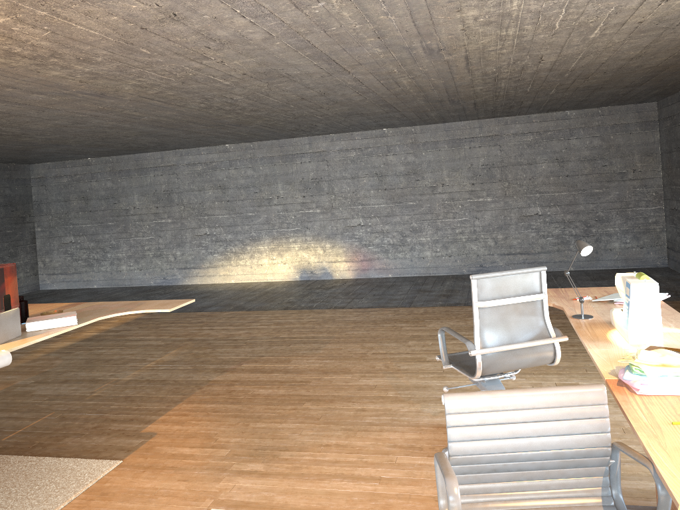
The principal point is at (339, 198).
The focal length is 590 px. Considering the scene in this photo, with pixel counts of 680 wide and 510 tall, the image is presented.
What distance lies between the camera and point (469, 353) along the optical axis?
2957 mm

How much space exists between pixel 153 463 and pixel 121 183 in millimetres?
8968

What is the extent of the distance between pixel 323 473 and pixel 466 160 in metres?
7.46

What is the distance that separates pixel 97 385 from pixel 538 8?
14.7ft

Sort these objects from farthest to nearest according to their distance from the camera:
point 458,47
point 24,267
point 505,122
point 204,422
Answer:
point 24,267 → point 505,122 → point 458,47 → point 204,422

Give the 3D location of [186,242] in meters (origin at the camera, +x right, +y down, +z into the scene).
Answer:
(-2.94, 0.84, 11.25)

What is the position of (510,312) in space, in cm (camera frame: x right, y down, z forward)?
(90, 60, 308)

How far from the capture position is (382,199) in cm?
1029

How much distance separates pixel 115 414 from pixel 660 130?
8589mm

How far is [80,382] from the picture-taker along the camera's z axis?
511 centimetres

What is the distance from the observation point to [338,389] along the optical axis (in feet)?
14.5

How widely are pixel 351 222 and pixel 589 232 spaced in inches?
155

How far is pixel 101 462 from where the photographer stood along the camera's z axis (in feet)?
11.3

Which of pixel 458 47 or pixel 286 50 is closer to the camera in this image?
pixel 286 50

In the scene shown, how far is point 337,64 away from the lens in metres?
4.73

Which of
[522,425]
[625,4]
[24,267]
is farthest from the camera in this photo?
[24,267]

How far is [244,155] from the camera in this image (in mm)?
10905

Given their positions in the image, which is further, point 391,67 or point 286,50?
point 391,67

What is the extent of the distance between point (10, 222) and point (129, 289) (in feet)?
9.13

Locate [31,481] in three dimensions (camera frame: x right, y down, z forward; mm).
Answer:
(-1716, 1578, 3260)

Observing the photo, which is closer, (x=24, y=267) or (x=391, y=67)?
(x=391, y=67)

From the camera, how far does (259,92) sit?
576cm

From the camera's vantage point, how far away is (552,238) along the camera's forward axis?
31.5 feet
